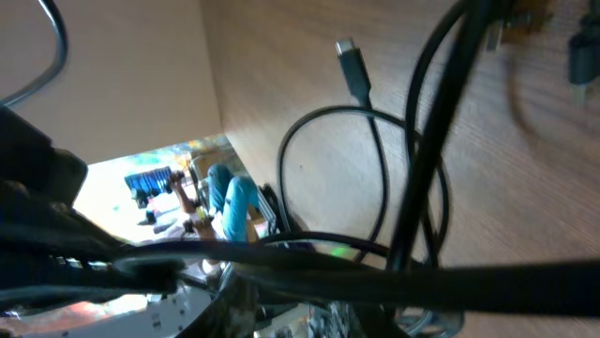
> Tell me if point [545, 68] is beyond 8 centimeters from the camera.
yes
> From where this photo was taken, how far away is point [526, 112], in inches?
5.6 inches
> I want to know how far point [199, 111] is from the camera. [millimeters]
831 millimeters
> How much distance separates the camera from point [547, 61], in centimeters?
12.8 centimeters
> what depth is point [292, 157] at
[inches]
17.3 inches
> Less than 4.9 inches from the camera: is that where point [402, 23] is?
no
